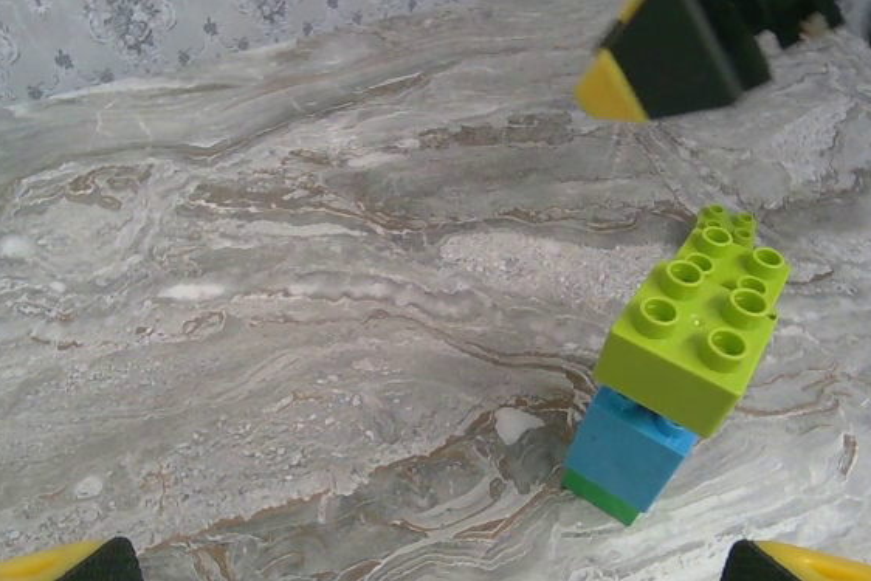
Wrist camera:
Is 'go left' good advice for getting the gripper to the blue block @ (626, 450), judging by the camera view? no
If the blue block @ (626, 450) were knocked straight sideways toward the farther of the photo's left and right edges, which edge would it head for, right or left? left
Within the frame, could more equal-width items be lined up side by side to the right of the yellow-green brick @ (682, 352) than to its left? no
